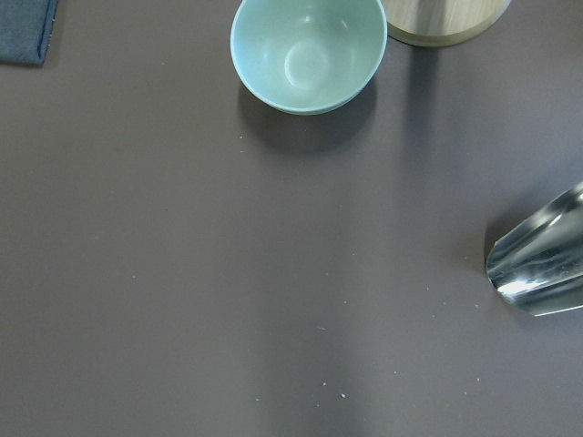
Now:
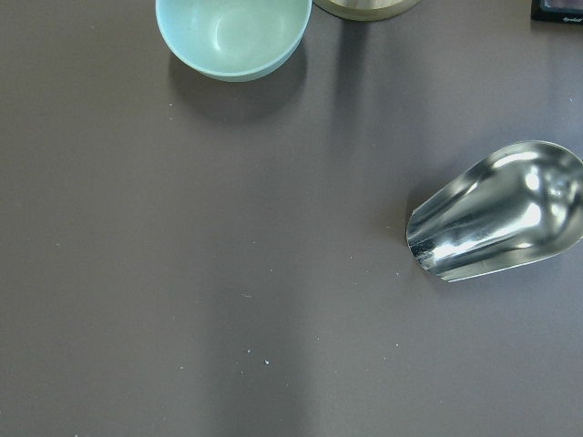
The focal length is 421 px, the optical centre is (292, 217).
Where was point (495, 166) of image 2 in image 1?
[580, 197]
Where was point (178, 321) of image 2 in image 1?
[253, 352]
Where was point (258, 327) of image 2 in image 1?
[333, 359]
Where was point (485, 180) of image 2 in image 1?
[569, 212]
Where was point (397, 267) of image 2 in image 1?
[476, 299]
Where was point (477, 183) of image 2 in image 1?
[562, 215]
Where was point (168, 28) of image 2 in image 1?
[242, 65]
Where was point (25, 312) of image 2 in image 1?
[104, 342]
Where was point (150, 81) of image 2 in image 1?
[220, 114]
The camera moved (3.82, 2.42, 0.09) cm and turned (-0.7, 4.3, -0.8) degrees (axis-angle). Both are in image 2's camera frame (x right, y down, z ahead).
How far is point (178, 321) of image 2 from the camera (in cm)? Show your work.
In image 1: (253, 352)
Lens distortion: small
Without the rotation = (253, 352) rotated by (0.7, -4.3, 0.8) degrees = (219, 347)
Parallax in x = 219 − 178 = 41 px
Pixels from centre = 219 − 292 = -73 px
Depth = (focal length × move right − pixels from centre × move ahead) / parallax = (421 × 3.82 − (-73) × 0.09) / 41 = (1608.22 − (-6.57)) / 41 = 1614.79 / 41 = 39.4 cm
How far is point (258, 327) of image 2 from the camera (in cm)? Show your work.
In image 1: (333, 359)
Lens distortion: small
Without the rotation = (333, 359) rotated by (0.7, -4.3, 0.8) degrees = (299, 353)
Parallax in x = 299 − 258 = 41 px
Pixels from centre = 299 − 292 = 7 px
Depth = (focal length × move right − pixels from centre × move ahead) / parallax = (421 × 3.82 − 7 × 0.09) / 41 = (1608.22 − 0.63) / 41 = 1607.59 / 41 = 39.2 cm
